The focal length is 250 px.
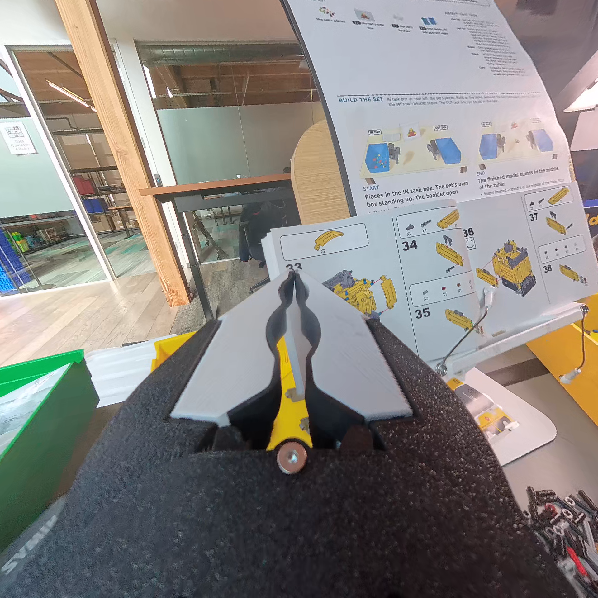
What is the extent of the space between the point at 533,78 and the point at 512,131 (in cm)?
8.8

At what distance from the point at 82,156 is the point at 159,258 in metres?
2.427

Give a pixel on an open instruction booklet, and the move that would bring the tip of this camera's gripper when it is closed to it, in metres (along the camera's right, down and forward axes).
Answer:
[420, 275], offset (0.099, -0.005, 0.051)

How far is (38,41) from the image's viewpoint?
2.359 meters

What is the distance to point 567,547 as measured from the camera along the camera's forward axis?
0.219 m

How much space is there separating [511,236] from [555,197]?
83 mm

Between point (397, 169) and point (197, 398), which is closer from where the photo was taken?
point (197, 398)

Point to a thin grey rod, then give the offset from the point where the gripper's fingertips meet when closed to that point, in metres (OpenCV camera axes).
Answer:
[296, 365], offset (-0.002, 0.065, 0.037)

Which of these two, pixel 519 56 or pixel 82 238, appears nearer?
pixel 519 56

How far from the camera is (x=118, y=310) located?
242.8 cm

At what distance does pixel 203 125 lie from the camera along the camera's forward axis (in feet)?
9.841

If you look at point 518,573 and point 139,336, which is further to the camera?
point 139,336

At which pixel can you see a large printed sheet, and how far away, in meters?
(437, 113), 0.239 meters

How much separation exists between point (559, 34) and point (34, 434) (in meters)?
5.389

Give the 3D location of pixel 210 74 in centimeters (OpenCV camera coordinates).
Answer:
(-101.2, -256.6, 286.5)

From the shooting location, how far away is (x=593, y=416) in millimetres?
316

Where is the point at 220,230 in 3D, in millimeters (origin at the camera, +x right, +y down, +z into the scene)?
(-1084, -947, 3445)

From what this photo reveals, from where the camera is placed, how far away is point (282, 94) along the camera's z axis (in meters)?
3.202

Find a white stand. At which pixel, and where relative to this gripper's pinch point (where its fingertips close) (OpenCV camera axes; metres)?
(520, 419), offset (0.290, 0.172, 0.175)

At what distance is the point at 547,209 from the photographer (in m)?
0.265

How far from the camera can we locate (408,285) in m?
0.202
